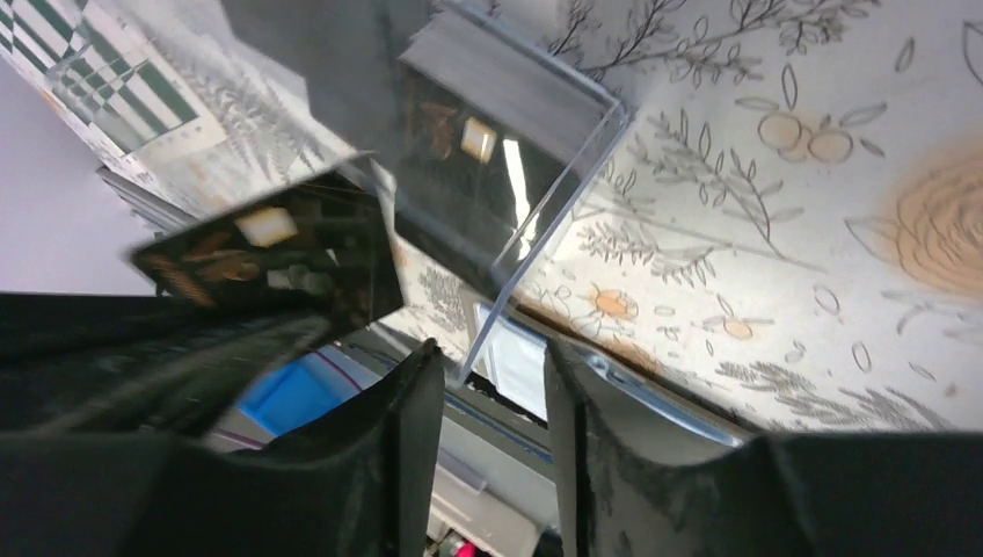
**Question:** How far off is the thin black credit card from the hand's fingertips, in meters? Answer in a sentence.
**Answer:** The gap from the gripper tips to the thin black credit card is around 0.062 m.

